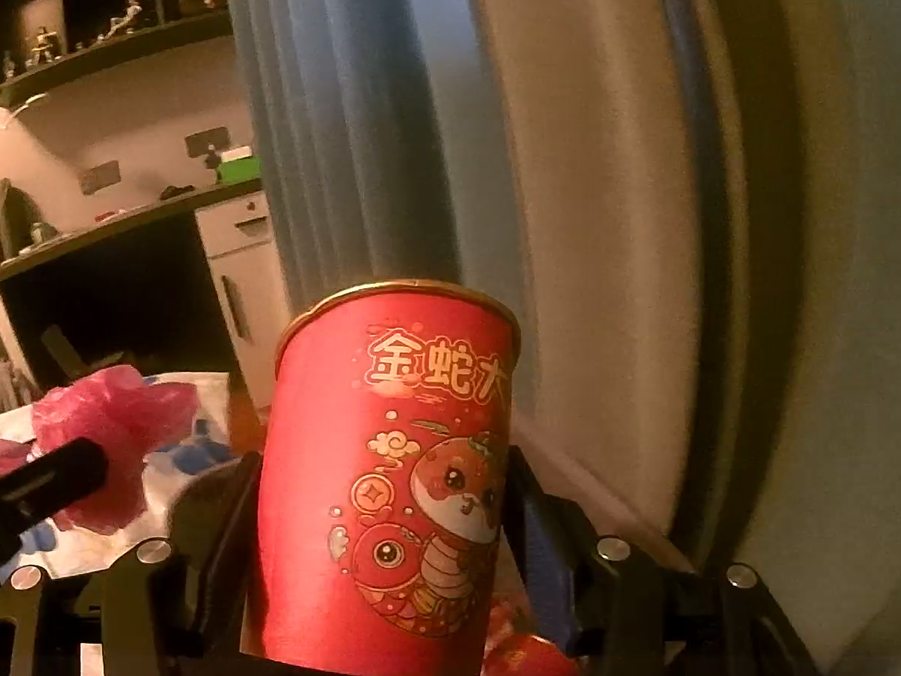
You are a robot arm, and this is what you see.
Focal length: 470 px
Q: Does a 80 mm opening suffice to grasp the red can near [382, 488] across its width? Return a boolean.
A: true
